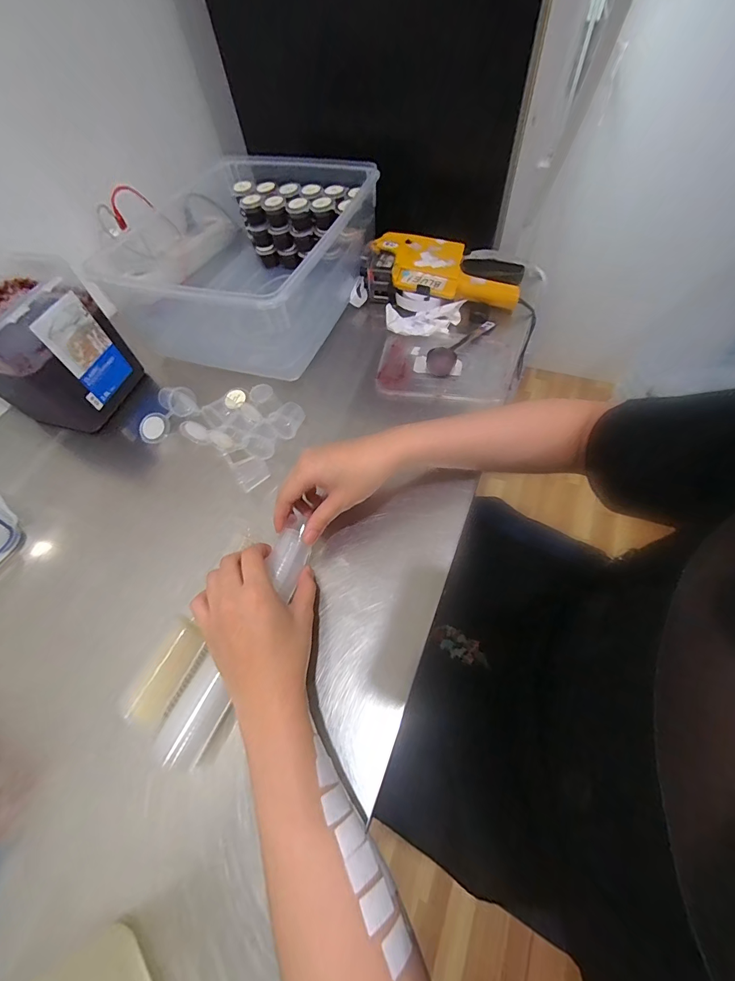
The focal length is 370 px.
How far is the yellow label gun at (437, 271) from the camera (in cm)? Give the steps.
Opposite edges: (372, 251), (522, 279)
Actual span ≈ 23.4 cm
Apparent span = sqrt((522 - 372)^2 + (279 - 251)^2) = 153 px
Depth = focal length * actual span / apparent span = 370 * 23.4 / 153 = 56.6 cm
